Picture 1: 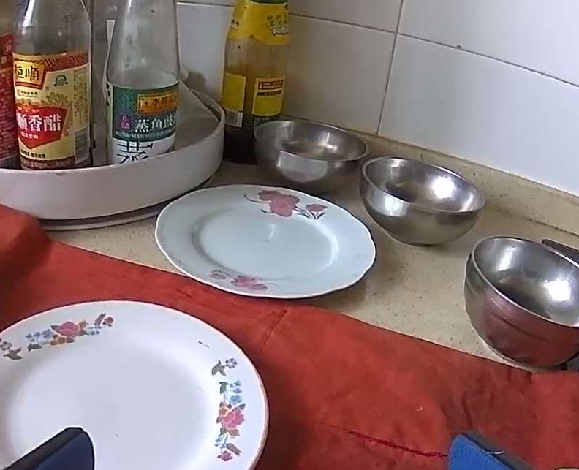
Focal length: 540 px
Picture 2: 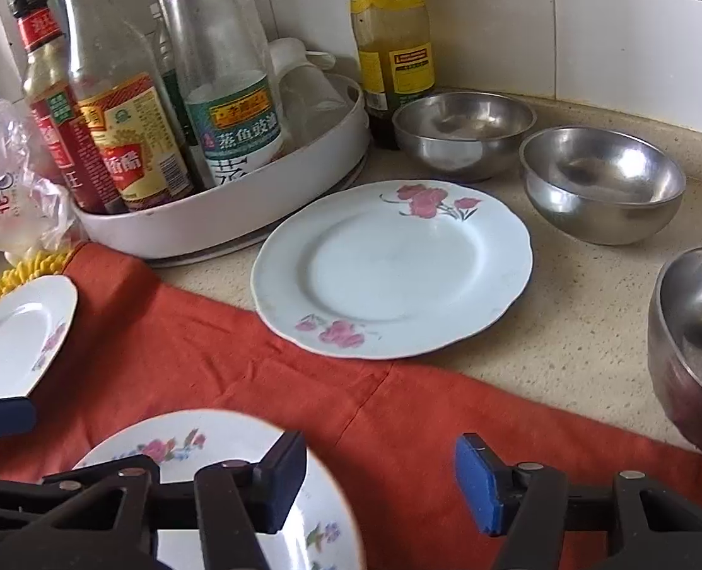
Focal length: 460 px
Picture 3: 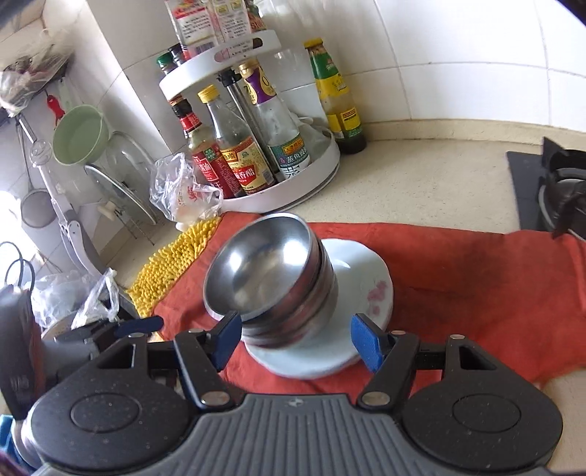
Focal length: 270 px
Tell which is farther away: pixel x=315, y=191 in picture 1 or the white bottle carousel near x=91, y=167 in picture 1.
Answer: pixel x=315, y=191 in picture 1
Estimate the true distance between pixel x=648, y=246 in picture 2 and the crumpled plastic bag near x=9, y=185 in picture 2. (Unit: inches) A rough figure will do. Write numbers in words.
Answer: twenty inches
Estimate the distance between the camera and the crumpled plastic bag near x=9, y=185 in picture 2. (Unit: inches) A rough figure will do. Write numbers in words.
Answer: thirteen inches
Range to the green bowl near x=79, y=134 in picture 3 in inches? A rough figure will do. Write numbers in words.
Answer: nineteen inches
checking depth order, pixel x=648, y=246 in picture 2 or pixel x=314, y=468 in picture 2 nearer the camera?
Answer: pixel x=314, y=468 in picture 2
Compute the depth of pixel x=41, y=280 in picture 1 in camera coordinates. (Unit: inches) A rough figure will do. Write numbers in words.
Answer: fifteen inches
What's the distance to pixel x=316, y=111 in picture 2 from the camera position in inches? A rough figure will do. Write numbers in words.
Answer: fifteen inches
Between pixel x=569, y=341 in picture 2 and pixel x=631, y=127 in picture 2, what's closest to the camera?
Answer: pixel x=569, y=341 in picture 2
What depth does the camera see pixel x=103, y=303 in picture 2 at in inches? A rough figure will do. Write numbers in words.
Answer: twelve inches
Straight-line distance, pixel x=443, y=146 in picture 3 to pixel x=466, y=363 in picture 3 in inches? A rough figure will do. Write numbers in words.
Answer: twenty-one inches
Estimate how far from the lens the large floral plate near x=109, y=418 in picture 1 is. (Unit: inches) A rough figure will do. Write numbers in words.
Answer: eleven inches
